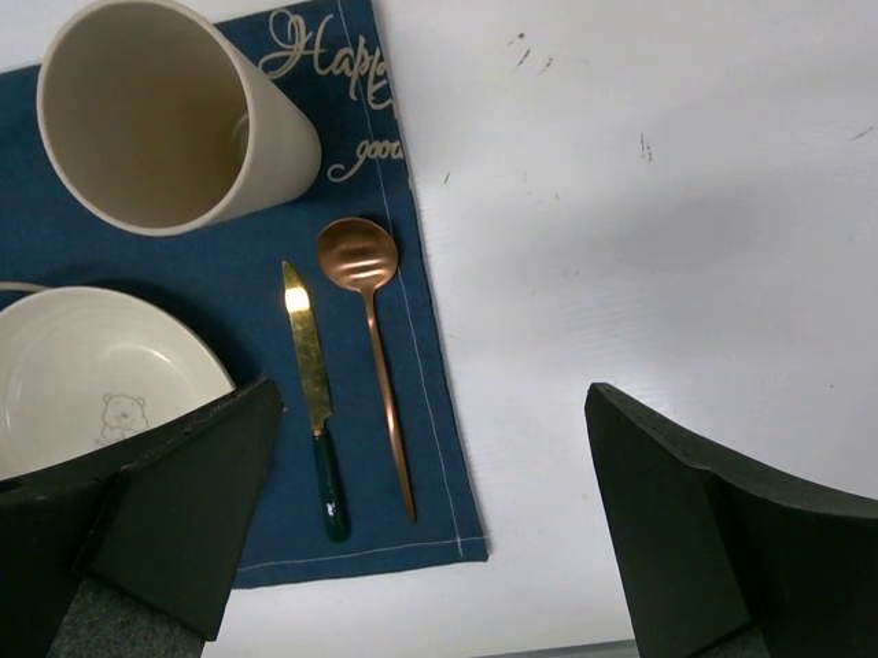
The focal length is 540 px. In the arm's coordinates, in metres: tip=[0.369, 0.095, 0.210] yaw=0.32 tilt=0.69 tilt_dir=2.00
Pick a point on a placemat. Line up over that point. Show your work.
Placemat: at (214, 277)
Where the gripper would land: (471, 298)
Offset right in the picture: about -0.164 m
Offset up in the picture: about 0.012 m
Picture right, in the arm's axes = (cos(yaw), sin(yaw)) = (cos(0.32), sin(0.32)) = (0.949, 0.315)
Picture up, in the arm's axes = (-sin(yaw), cos(yaw)) = (-0.315, 0.949)
Move = offset right * picture right + offset up * picture up = -0.164 * (0.949, 0.315) + 0.012 * (-0.315, 0.949) = (-0.159, -0.040) m
Target = tip + move = (0.369, 0.095) + (-0.159, -0.040) = (0.210, 0.055) m
Length of the move = sqrt((-0.159)^2 + (-0.040)^2) = 0.164 m
Lined up already (within 0.02 m)? 0.164 >= 0.02, so no
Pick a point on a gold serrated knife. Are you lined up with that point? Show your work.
Gold serrated knife: at (312, 370)
Where the gripper would land: (471, 298)
Offset right in the picture: about -0.104 m
Offset up in the picture: about -0.049 m
Picture right, in the arm's axes = (cos(yaw), sin(yaw)) = (cos(0.32), sin(0.32)) = (0.949, 0.315)
Picture up, in the arm's axes = (-sin(yaw), cos(yaw)) = (-0.315, 0.949)
Move = offset right * picture right + offset up * picture up = -0.104 * (0.949, 0.315) + (-0.049) * (-0.315, 0.949) = (-0.083, -0.079) m
Target = tip + move = (0.369, 0.095) + (-0.083, -0.079) = (0.286, 0.016) m
Length of the move = sqrt((-0.083)^2 + (-0.079)^2) = 0.115 m
Lined up (within 0.02 m)? 0.115 >= 0.02, so no
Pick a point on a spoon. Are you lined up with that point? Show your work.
Spoon: at (358, 254)
Where the gripper would land: (471, 298)
Offset right in the picture: about -0.066 m
Offset up in the picture: about 0.028 m
Picture right, in the arm's axes = (cos(yaw), sin(yaw)) = (cos(0.32), sin(0.32)) = (0.949, 0.315)
Picture up, in the arm's axes = (-sin(yaw), cos(yaw)) = (-0.315, 0.949)
Move = offset right * picture right + offset up * picture up = -0.066 * (0.949, 0.315) + 0.028 * (-0.315, 0.949) = (-0.071, 0.006) m
Target = tip + move = (0.369, 0.095) + (-0.071, 0.006) = (0.298, 0.101) m
Length of the move = sqrt((-0.071)^2 + 0.006^2) = 0.071 m
Lined up (within 0.02 m)? 0.071 >= 0.02, so no
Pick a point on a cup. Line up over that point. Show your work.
Cup: at (172, 137)
Where the gripper would land: (471, 298)
Offset right in the picture: about -0.148 m
Offset up in the picture: about 0.089 m
Picture right, in the arm's axes = (cos(yaw), sin(yaw)) = (cos(0.32), sin(0.32)) = (0.949, 0.315)
Picture up, in the arm's axes = (-sin(yaw), cos(yaw)) = (-0.315, 0.949)
Move = offset right * picture right + offset up * picture up = -0.148 * (0.949, 0.315) + 0.089 * (-0.315, 0.949) = (-0.168, 0.038) m
Target = tip + move = (0.369, 0.095) + (-0.168, 0.038) = (0.201, 0.133) m
Length of the move = sqrt((-0.168)^2 + 0.038^2) = 0.172 m
Lined up already (within 0.02 m)? 0.172 >= 0.02, so no
